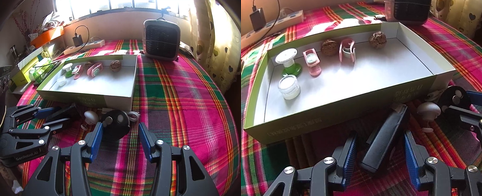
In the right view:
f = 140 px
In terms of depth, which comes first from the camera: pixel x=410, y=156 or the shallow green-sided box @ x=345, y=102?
pixel x=410, y=156
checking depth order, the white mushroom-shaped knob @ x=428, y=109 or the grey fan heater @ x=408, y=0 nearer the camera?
the white mushroom-shaped knob
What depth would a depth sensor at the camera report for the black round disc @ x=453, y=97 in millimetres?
129 mm
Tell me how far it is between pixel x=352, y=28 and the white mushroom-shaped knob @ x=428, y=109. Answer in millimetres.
175 mm
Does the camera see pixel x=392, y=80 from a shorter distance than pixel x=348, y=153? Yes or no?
no
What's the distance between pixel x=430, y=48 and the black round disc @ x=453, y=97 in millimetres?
80 mm
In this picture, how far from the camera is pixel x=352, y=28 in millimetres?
208 mm
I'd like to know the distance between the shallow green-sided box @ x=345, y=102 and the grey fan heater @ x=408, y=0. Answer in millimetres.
279 mm
